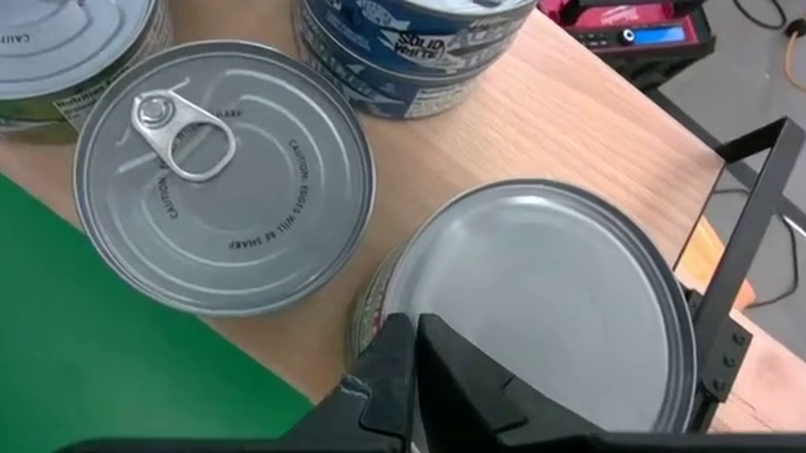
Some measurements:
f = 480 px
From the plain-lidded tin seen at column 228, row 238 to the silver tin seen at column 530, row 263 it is 8.4 centimeters.
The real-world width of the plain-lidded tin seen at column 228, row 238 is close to 8.5 centimeters.
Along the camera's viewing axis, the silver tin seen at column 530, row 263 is 12.6 centimeters out.
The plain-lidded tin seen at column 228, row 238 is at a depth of 13.5 centimeters.
